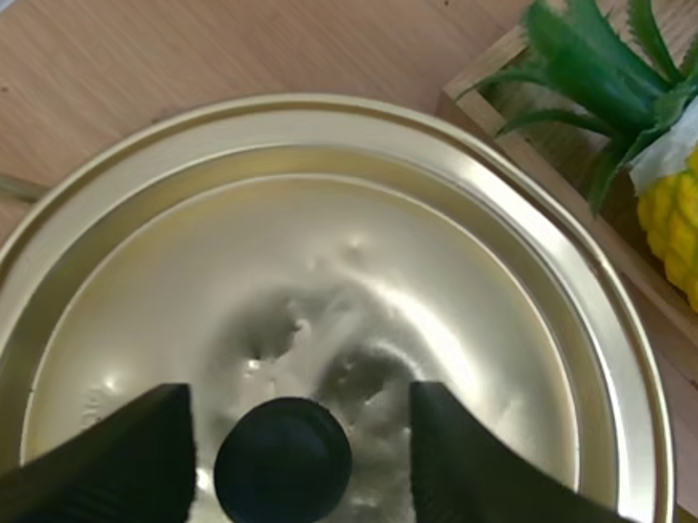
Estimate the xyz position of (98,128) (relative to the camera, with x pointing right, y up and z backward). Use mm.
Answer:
(-94, 50, -234)

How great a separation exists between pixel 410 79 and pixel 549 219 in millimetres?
105

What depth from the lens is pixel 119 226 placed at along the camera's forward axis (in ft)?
0.501

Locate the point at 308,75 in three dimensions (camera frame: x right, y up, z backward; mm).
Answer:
(-15, 70, -233)

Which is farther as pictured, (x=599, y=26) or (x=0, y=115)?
(x=0, y=115)

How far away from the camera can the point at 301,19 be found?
0.237 metres

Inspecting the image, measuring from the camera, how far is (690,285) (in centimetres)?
17.4

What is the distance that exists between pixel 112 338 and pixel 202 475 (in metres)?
0.040

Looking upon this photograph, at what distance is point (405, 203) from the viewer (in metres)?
0.153

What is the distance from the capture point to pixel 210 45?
0.237 meters

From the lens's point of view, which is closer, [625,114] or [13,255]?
[13,255]

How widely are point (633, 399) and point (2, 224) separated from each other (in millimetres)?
217

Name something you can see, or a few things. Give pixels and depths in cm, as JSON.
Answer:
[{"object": "lid knob", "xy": [284, 466], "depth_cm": 11.7}]

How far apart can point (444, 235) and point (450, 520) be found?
0.263 ft

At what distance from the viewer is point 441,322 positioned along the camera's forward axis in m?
0.146

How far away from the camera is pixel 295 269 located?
15.0 centimetres

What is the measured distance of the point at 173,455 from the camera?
0.112 metres

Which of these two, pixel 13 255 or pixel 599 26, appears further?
pixel 599 26
